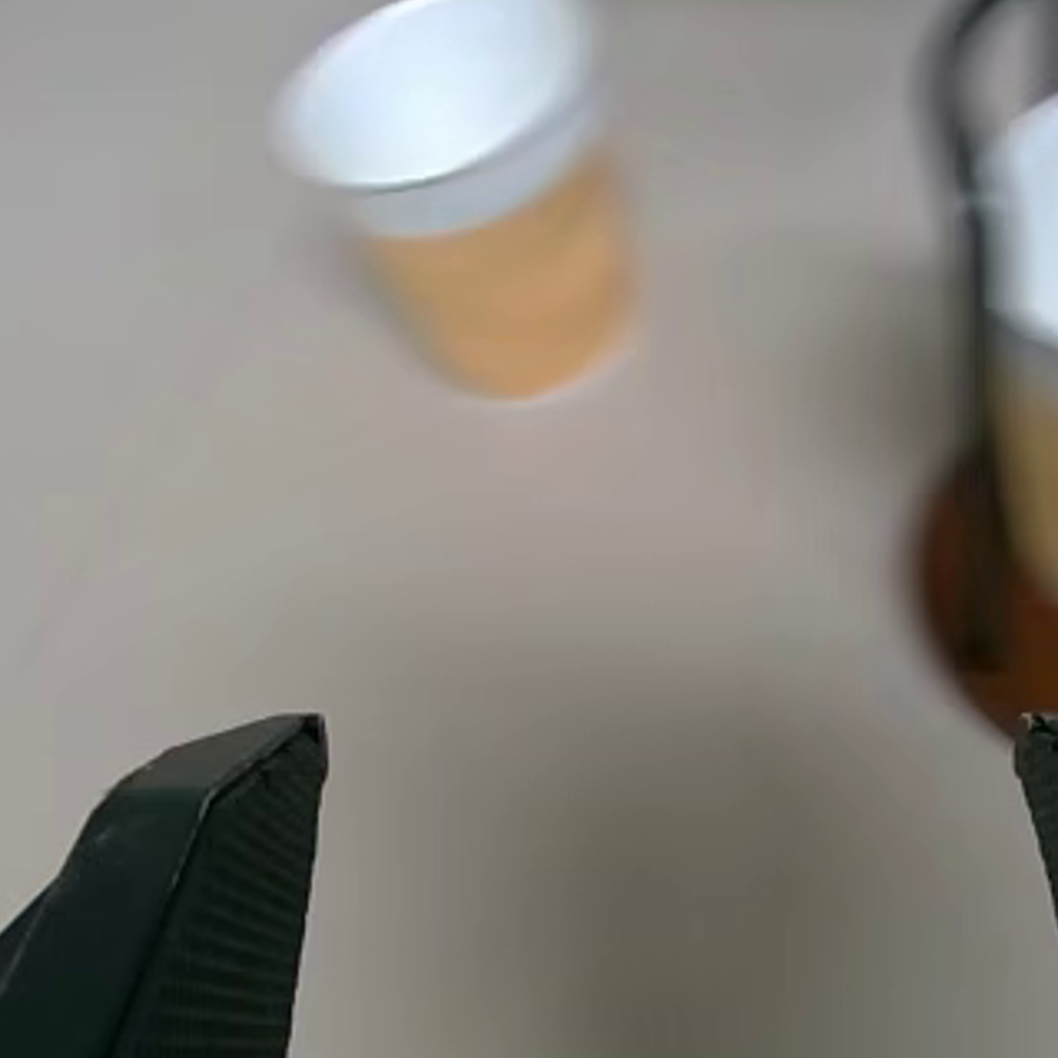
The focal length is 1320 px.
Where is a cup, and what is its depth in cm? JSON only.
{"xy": [446, 114], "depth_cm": 33.0}
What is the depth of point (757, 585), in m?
0.31
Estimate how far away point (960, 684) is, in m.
0.28
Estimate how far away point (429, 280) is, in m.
0.32
